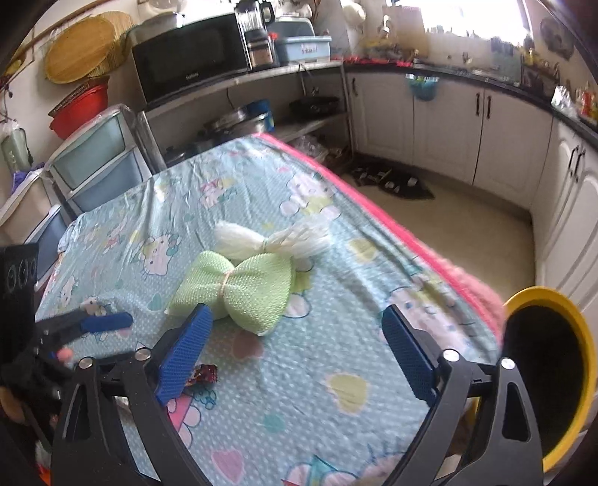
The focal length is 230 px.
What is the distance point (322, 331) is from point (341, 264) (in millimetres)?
75

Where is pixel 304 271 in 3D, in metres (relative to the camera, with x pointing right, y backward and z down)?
(0.008, -0.240, 0.027)

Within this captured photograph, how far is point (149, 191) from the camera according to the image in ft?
1.634

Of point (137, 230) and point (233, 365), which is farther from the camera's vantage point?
point (137, 230)

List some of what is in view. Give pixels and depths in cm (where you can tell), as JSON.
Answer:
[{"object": "yellow-rimmed bin", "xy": [549, 374]}, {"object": "microwave", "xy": [190, 60]}, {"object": "brown wrapper", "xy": [203, 374], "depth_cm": 16.9}]

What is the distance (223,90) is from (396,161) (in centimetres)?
115.3

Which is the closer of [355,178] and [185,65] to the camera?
[185,65]

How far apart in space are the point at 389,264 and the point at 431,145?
4.082 ft

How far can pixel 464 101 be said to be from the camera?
2.457ft

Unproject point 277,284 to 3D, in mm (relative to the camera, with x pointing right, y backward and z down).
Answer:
(-17, -198, 34)

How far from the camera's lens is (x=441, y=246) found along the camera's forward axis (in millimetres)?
908

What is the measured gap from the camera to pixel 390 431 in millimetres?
111

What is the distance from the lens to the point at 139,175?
2.300 feet

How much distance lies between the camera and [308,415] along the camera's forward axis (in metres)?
0.137

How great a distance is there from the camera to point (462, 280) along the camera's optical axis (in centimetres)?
19.4

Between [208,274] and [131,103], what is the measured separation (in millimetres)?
856

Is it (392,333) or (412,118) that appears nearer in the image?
(392,333)

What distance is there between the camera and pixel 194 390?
161mm
